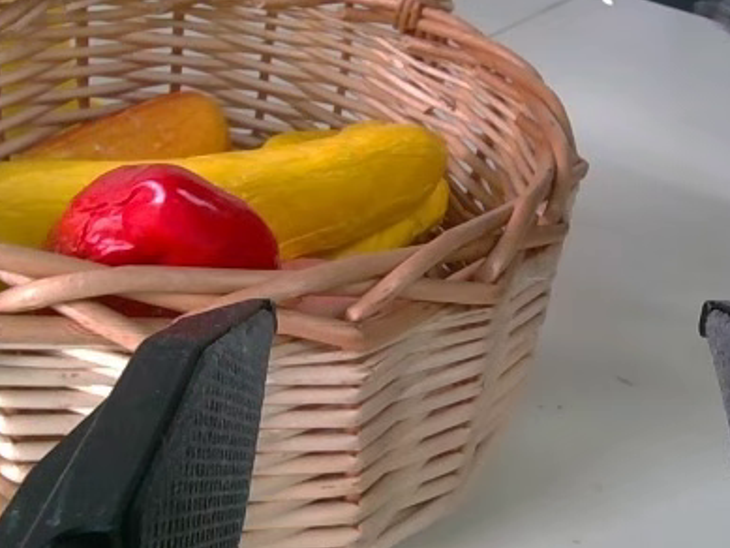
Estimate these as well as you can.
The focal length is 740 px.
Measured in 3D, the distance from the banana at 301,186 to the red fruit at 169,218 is 3.3 in.
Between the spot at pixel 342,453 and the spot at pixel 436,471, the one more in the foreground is the spot at pixel 342,453.
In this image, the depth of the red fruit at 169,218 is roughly 5.2 in.
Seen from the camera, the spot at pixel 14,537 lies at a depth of 2.4 in.
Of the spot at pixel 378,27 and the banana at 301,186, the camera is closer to the banana at 301,186.
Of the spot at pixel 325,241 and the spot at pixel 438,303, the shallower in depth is the spot at pixel 438,303.
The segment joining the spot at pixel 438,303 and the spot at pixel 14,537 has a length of 4.0 in.
